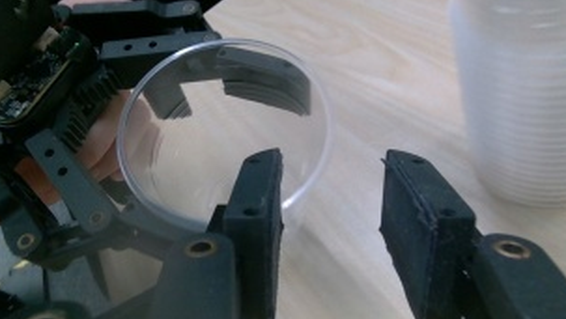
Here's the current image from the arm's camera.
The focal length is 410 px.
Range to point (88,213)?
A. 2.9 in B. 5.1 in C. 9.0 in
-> B
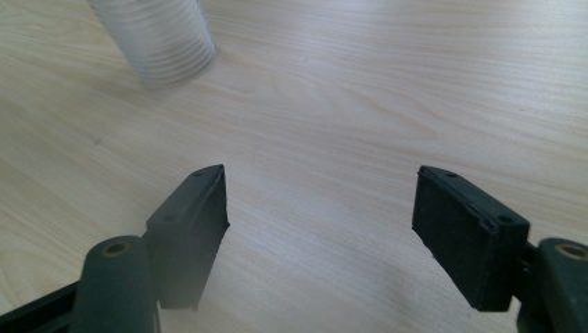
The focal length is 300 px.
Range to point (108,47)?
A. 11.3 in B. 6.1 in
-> A
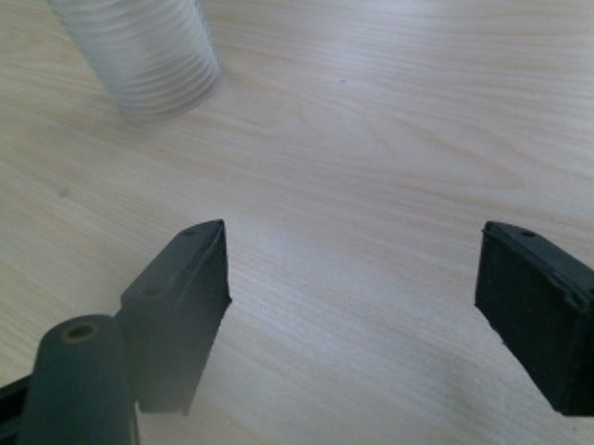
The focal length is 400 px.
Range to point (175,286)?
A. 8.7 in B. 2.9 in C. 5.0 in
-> B
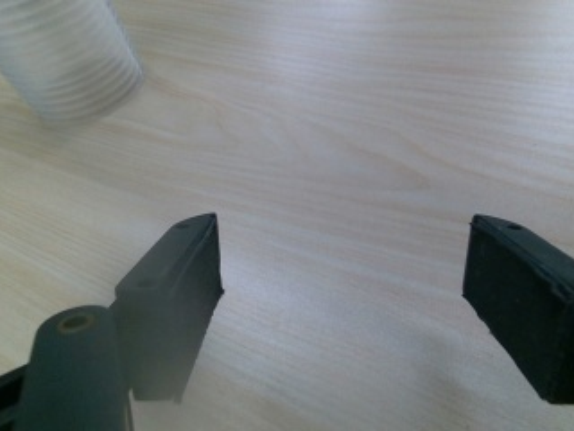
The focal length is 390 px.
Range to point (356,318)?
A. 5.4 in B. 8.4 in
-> A
